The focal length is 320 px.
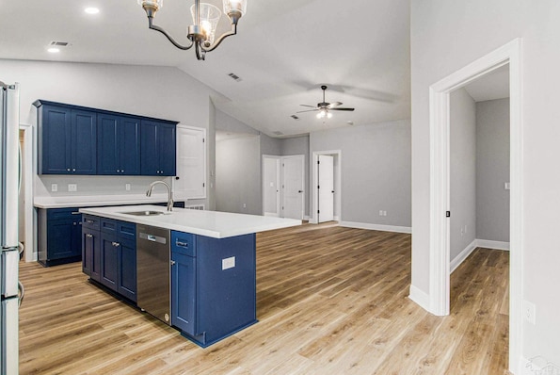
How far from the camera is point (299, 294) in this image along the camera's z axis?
10.8ft

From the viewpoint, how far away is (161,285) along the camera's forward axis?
2491 mm

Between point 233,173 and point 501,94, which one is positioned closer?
point 501,94

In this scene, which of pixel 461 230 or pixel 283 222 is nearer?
pixel 283 222

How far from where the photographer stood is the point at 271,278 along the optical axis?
384 cm

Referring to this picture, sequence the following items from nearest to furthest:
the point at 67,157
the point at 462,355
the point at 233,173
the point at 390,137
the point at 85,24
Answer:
the point at 462,355
the point at 85,24
the point at 67,157
the point at 390,137
the point at 233,173

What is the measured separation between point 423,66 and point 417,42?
29 centimetres

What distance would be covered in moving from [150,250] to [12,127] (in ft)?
4.78

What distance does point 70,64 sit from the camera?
4915mm

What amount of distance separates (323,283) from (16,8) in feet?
14.0

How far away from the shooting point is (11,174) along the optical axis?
4.41ft

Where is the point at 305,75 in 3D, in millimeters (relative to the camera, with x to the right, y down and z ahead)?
(461, -2032, 5775)

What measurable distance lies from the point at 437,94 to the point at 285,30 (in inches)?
102

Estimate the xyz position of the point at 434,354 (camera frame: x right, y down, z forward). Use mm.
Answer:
(1038, 1124, 2153)

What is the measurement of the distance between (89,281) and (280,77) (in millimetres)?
4518

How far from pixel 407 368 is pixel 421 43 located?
9.12 ft

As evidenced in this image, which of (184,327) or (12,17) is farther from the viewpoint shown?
(12,17)

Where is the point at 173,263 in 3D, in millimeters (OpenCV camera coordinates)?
(-796, 567, 2368)

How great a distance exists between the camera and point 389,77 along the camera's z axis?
5423 millimetres

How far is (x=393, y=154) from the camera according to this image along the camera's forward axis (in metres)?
7.41

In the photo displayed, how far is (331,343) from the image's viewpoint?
7.53ft

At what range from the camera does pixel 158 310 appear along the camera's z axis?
2.53 m

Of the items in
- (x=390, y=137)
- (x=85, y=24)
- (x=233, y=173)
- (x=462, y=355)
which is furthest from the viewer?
(x=233, y=173)
